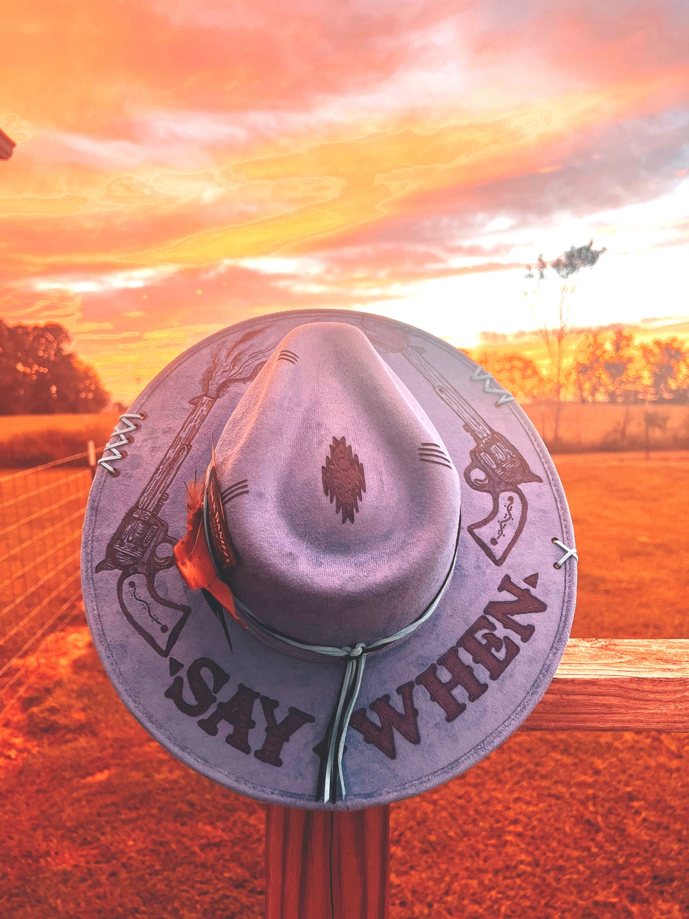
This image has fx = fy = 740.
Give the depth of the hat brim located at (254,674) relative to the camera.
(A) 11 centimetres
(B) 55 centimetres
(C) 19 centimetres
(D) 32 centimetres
B
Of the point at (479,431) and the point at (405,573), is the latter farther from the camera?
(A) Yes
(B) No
B
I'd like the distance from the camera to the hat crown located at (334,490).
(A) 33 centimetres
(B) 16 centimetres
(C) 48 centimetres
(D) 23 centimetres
C
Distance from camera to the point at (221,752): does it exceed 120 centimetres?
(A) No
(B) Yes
A
